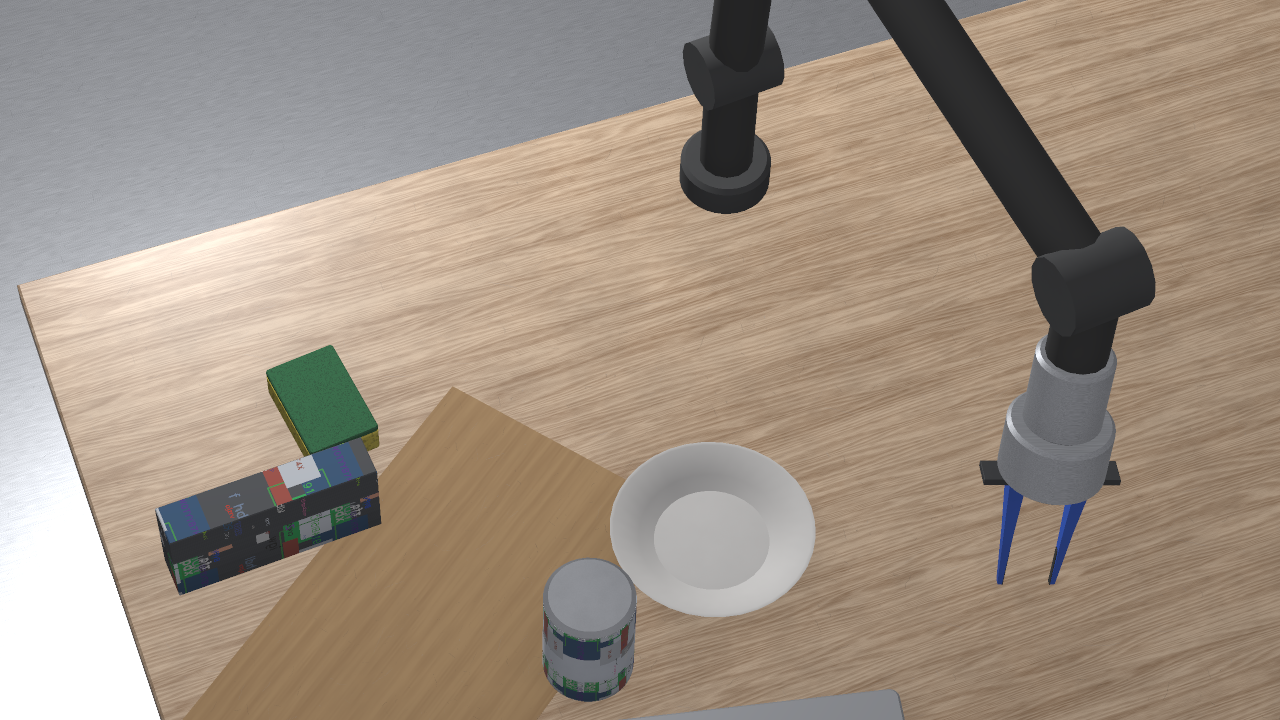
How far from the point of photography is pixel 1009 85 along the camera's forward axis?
282.7 centimetres

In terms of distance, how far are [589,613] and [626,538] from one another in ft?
0.528

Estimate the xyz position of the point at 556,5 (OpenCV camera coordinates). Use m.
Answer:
(-0.113, -0.481, 4.093)

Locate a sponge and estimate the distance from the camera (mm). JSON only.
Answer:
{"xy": [321, 402], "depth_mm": 2561}

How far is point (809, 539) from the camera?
2.508 metres

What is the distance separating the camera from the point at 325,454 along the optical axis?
2472 millimetres

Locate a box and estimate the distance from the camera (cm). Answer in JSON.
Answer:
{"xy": [269, 516], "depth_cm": 244.8}

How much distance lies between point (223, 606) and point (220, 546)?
59mm

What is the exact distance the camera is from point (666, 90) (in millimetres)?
4012

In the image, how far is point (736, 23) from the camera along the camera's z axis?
2.532 metres

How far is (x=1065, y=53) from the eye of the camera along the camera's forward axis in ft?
9.355

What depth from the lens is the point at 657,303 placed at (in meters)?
2.670

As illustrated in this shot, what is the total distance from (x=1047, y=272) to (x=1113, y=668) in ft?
1.411

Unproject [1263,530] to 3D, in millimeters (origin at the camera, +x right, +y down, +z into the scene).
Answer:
(527, 144, 2551)

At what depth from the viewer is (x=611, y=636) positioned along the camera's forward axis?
235.6 cm

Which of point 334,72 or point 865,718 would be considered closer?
point 865,718

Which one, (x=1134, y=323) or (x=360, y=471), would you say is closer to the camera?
(x=360, y=471)

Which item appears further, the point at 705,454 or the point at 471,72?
the point at 471,72

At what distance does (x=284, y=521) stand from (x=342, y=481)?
5.9 cm
